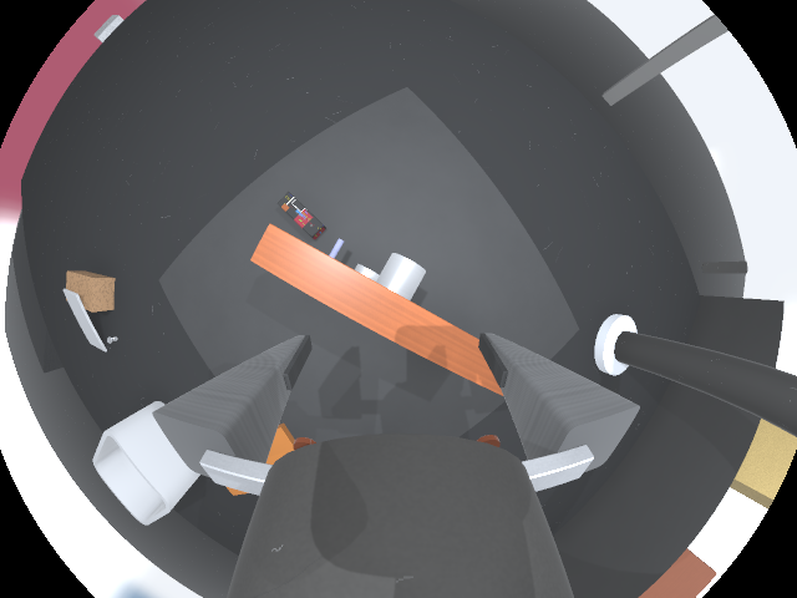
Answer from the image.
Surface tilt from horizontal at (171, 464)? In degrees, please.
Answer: 90
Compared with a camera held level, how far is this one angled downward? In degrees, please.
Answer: 84
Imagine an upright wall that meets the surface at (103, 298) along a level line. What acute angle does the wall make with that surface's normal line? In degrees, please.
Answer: 90
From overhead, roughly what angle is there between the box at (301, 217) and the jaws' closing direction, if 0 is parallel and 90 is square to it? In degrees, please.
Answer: 44
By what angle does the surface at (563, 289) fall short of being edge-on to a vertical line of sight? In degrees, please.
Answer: 85
